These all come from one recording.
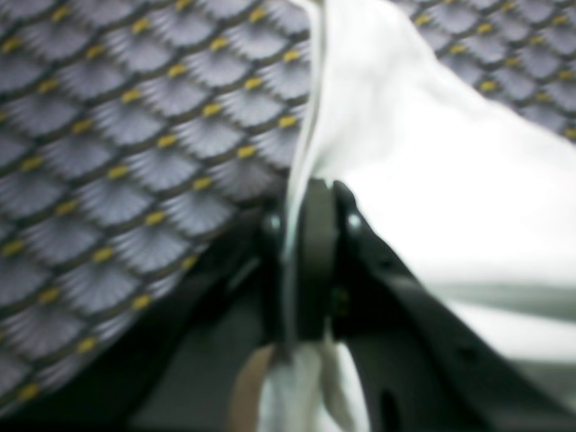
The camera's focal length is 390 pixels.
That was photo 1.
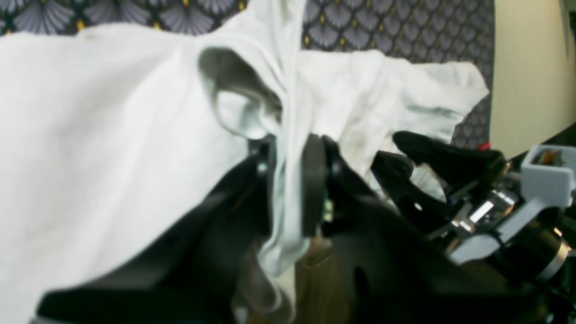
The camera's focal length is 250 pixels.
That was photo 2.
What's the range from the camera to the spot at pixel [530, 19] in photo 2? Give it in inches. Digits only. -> 18.5
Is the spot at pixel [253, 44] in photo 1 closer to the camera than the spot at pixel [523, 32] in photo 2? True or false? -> true
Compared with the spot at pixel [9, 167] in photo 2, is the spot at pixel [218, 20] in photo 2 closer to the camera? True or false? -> false
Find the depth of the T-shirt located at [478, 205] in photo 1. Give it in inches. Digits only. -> 7.4
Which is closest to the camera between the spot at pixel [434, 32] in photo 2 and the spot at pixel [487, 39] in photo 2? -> spot at pixel [434, 32] in photo 2
